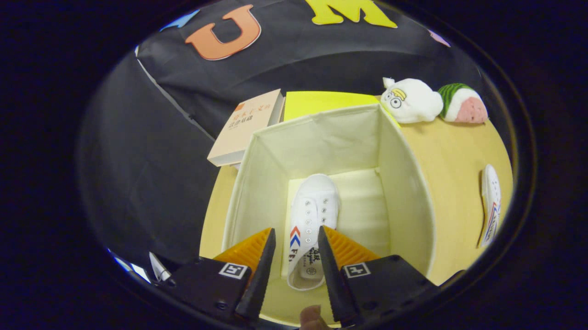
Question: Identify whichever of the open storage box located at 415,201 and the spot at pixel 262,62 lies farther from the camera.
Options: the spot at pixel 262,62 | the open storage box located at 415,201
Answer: the spot at pixel 262,62

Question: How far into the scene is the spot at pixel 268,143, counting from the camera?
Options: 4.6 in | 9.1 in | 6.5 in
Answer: 9.1 in

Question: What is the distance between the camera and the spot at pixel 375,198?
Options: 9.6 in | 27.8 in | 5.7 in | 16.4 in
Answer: 9.6 in

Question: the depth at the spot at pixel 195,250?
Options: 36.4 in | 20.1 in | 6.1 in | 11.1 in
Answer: 20.1 in

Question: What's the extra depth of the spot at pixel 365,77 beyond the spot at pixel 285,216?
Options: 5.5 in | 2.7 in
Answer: 5.5 in

